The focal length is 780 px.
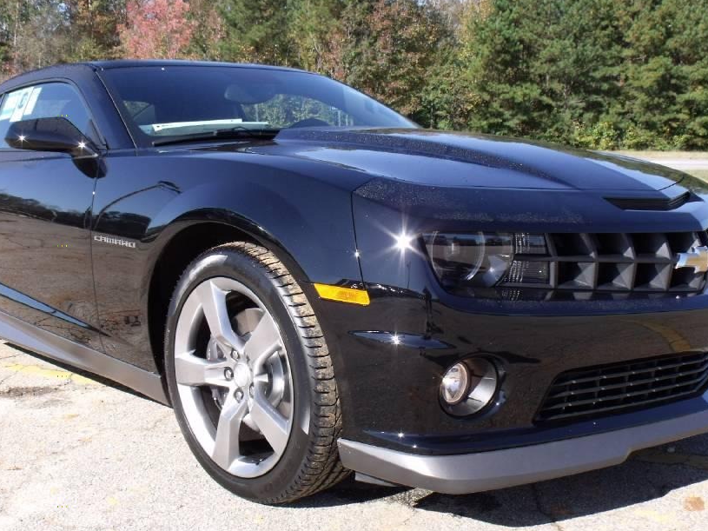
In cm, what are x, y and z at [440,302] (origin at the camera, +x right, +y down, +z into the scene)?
(21, 9, 190)

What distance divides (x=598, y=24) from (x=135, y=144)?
42207 mm

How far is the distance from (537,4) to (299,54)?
13.7 meters

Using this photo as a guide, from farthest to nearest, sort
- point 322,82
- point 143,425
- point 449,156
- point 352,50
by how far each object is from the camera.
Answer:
1. point 352,50
2. point 322,82
3. point 143,425
4. point 449,156

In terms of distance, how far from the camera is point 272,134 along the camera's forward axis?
3007 mm

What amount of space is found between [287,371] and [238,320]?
0.30 m

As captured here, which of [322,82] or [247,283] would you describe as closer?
[247,283]

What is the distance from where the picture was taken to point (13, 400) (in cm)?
335

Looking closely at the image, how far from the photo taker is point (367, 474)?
6.71 feet

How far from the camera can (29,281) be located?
3257 mm

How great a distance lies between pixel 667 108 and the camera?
3874 cm

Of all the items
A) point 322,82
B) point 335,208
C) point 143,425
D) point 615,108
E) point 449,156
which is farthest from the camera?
point 615,108

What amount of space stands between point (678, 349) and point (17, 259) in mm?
2603

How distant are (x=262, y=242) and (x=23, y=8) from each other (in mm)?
46579

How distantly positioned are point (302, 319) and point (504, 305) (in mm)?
523

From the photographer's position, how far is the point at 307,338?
206cm

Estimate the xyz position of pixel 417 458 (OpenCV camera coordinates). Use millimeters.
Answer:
(158, 480, 1949)

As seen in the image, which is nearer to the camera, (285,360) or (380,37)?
(285,360)

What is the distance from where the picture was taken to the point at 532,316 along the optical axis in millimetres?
1953

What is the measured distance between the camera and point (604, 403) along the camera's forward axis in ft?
7.10

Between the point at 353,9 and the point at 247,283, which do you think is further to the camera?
the point at 353,9

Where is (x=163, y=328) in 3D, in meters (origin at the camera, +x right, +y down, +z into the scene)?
(-0.66, 0.22, 2.69)

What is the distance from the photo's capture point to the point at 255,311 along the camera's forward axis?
2.37 m
